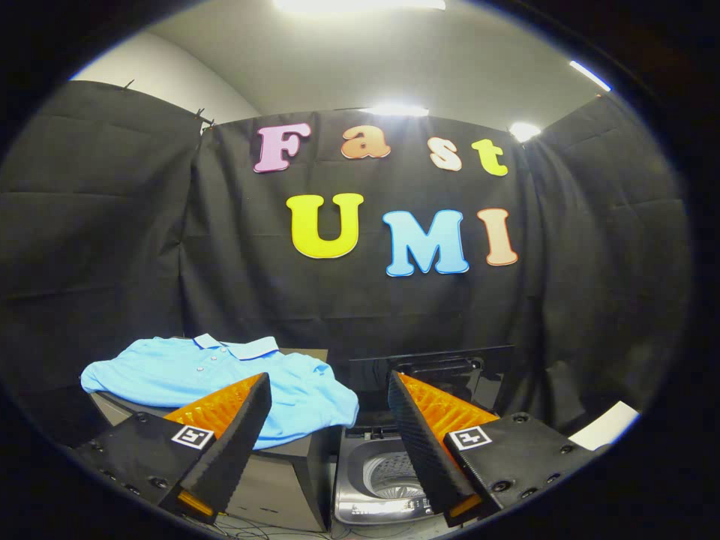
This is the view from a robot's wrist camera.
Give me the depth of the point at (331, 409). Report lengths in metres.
Around 0.233m.
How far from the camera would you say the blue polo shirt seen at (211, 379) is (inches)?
Its depth is about 10.1in.
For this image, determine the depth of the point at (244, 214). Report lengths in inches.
It's roughly 36.4in from the lens.
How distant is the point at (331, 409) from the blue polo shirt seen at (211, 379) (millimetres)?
~172mm
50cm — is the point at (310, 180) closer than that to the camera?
no
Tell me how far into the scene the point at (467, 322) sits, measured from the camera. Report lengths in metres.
Around 0.951m.
